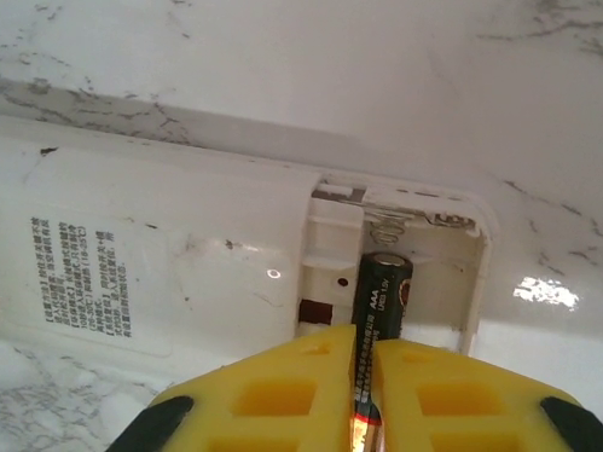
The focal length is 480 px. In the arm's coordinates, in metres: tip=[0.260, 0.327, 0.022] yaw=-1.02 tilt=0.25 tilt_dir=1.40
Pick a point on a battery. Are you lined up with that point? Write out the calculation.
Battery: at (383, 271)
Where the gripper would land: (381, 309)
Error right in the image ≈ 0.002 m
Error up in the image ≈ 0.015 m
Image right, in the arm's axes = (cos(yaw), sin(yaw)) = (cos(-1.02), sin(-1.02)) = (0.523, -0.852)
Image up, in the arm's axes = (-sin(yaw), cos(yaw)) = (0.852, 0.523)
Move = error right × image right + error up × image up = 0.002 × (0.523, -0.852) + 0.015 × (0.852, 0.523) = (0.014, 0.006) m
Target = tip + move = (0.260, 0.327) + (0.014, 0.006) = (0.274, 0.333) m
Length of the move = √(0.014² + 0.006²) = 0.015 m
Lined up (within 0.02 m)? 0.015 < 0.02, so yes
